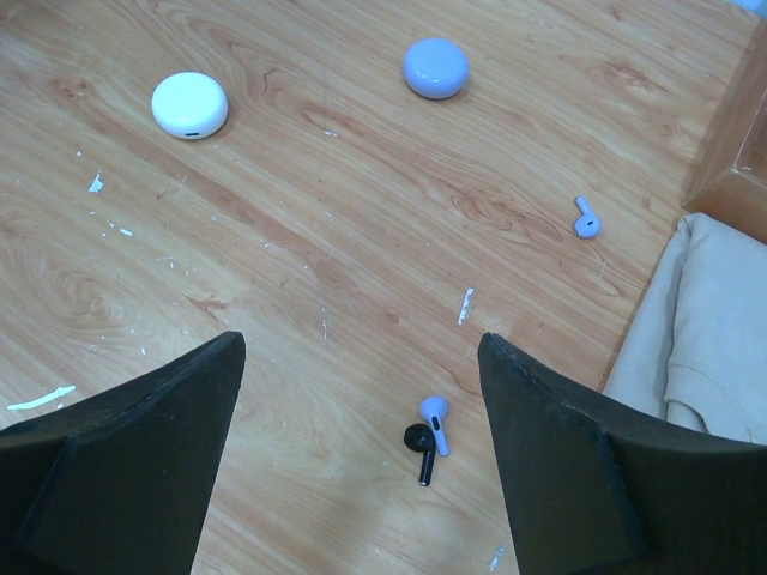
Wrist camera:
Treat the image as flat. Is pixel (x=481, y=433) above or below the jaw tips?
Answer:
Below
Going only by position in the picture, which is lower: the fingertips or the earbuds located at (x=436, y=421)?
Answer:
The earbuds located at (x=436, y=421)
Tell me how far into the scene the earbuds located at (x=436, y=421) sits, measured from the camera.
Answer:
0.258 m
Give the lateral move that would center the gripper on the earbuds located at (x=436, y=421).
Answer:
Right: 0.038 m
